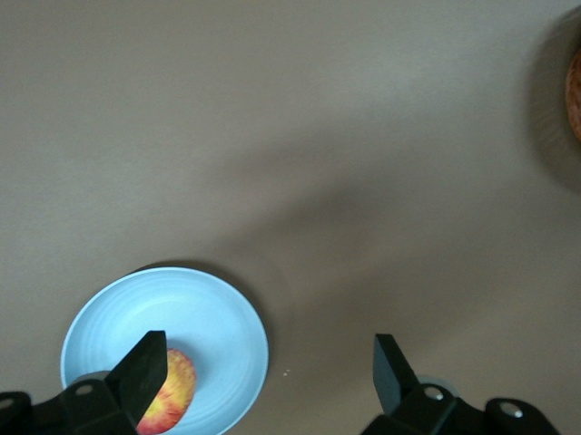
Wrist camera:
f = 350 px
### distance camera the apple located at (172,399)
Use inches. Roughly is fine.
13 inches.

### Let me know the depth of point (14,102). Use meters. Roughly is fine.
0.32 meters.

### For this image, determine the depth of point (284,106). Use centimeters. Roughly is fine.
37 centimeters.

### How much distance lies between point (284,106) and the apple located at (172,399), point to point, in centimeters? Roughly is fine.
31 centimeters.

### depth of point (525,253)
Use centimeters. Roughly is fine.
45 centimeters.

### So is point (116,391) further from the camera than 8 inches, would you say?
No.

